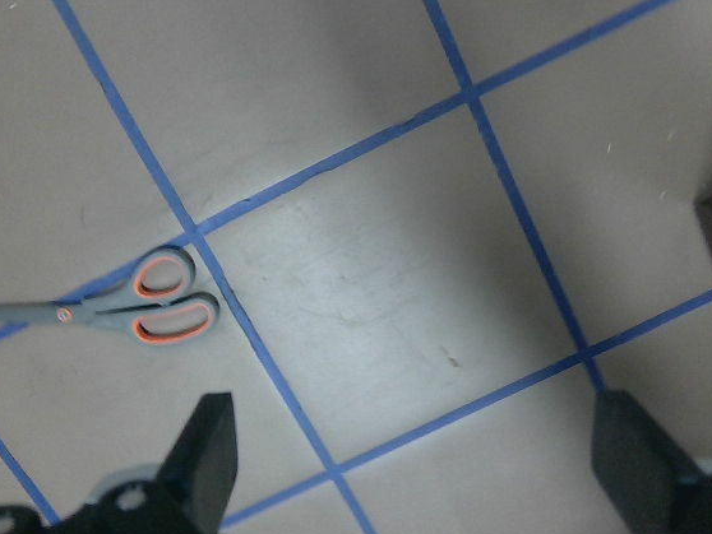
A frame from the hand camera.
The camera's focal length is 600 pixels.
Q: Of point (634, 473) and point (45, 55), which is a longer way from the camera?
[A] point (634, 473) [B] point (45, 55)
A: B
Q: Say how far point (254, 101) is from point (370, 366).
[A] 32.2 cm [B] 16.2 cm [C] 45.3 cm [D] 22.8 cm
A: D
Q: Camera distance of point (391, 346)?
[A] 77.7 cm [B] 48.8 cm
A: B
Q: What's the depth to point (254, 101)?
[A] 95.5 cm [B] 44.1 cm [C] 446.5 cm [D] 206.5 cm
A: B
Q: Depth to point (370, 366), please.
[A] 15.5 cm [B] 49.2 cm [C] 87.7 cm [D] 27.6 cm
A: B
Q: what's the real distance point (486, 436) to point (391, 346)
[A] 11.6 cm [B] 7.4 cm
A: A
